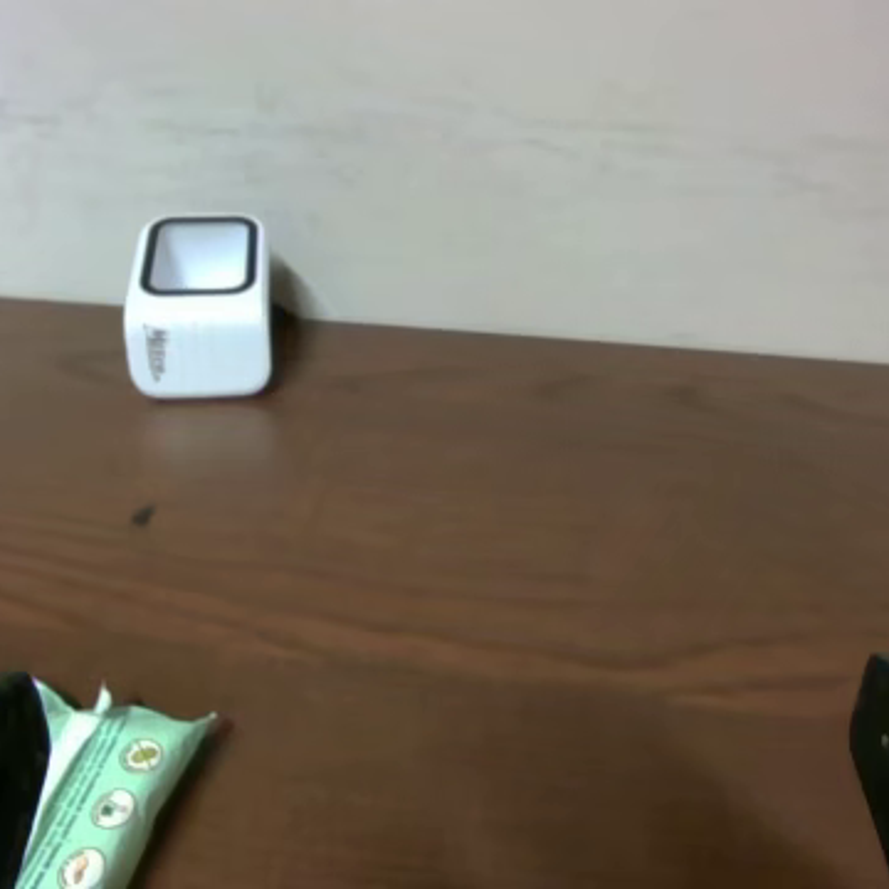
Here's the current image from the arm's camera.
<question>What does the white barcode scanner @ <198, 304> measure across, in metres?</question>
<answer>0.087 metres</answer>
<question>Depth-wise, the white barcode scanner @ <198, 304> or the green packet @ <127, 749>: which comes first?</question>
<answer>The green packet</answer>
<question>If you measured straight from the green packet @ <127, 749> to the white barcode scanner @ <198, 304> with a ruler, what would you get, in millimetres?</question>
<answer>298 millimetres</answer>
